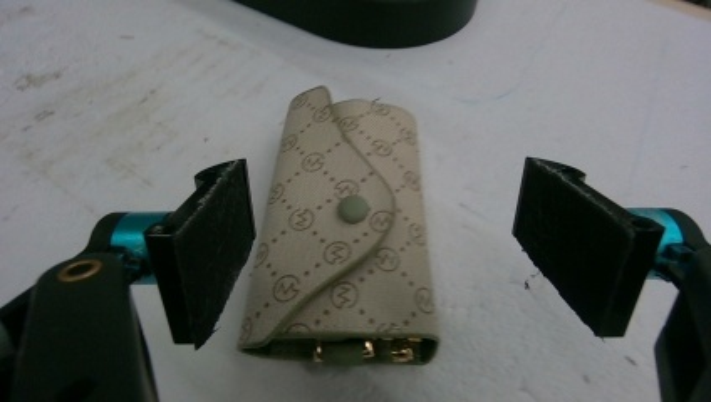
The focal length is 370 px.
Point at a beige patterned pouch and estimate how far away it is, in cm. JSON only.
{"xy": [341, 305], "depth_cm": 11.0}
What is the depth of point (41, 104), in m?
0.185
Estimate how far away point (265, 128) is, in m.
0.184
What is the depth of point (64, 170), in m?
0.163
